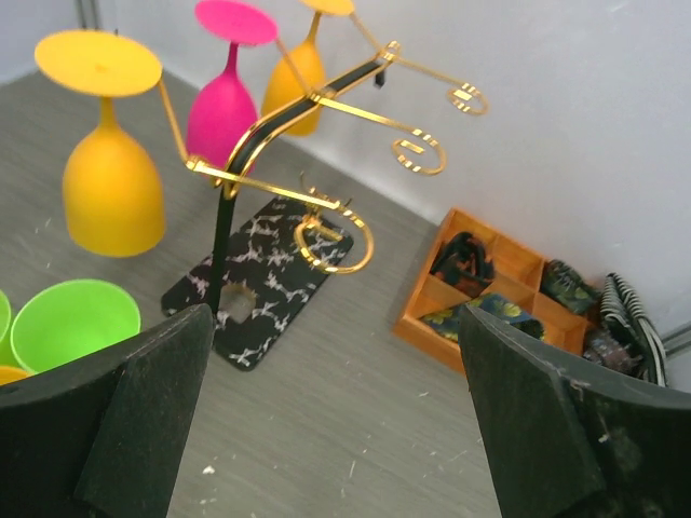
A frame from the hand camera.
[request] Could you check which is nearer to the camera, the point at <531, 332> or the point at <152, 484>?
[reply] The point at <152, 484>.
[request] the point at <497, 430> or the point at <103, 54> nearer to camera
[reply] The point at <497, 430>.
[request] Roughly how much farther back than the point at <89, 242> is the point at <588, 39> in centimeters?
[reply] 13.6 cm.
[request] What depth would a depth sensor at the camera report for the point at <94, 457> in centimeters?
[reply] 7.9 cm.
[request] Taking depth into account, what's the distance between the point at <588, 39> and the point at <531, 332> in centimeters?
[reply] 37.1 cm.
